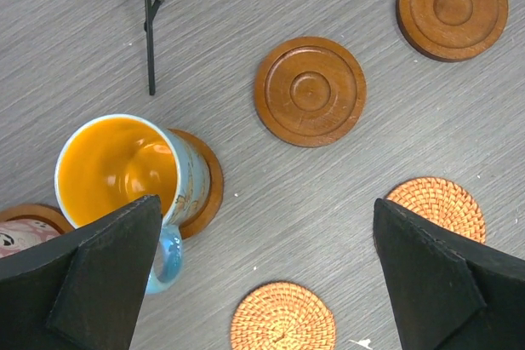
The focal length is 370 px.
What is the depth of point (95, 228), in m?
0.10
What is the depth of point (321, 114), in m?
0.36
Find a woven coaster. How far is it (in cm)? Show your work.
Location: (283, 322)
Edge pixels: (232, 321), (333, 321)
Size in the image = 333 - 232 = 101 px
Actual size ≈ 9.6 cm
Depth = focal length * actual size / size in the image = 370 * 9.6 / 101 = 35.2 cm
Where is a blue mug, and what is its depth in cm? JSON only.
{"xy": [125, 160], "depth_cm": 33.9}
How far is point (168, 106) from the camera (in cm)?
36.8
